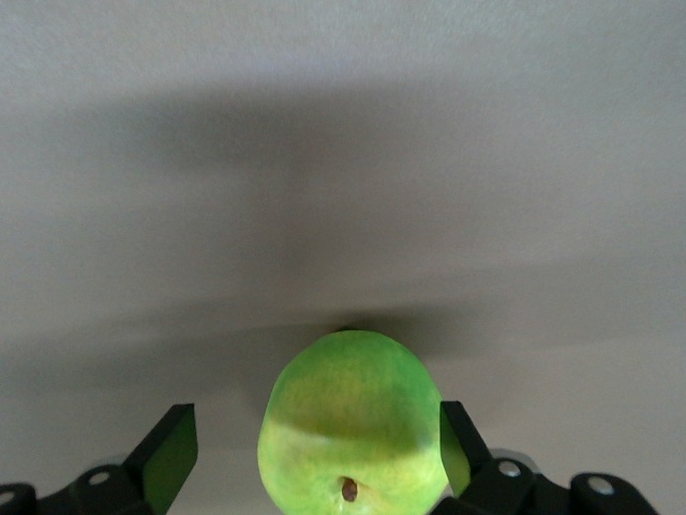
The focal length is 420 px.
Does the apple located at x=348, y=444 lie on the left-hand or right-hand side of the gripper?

Easy: right.

